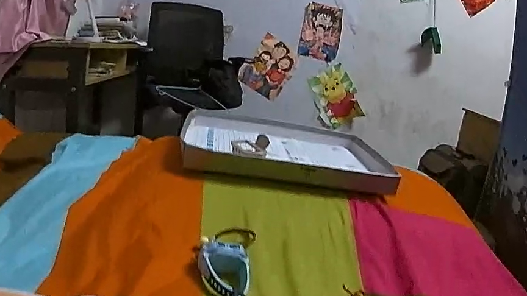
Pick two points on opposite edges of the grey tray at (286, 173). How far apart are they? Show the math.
Actual span ~ 37.2 cm
Edge pixels: (181, 137), (392, 166)
Span in pixels = sqrt((392 - 181)**2 + (166 - 137)**2) = 213 px
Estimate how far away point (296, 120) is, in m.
2.405
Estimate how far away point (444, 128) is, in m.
2.386
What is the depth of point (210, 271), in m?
0.408
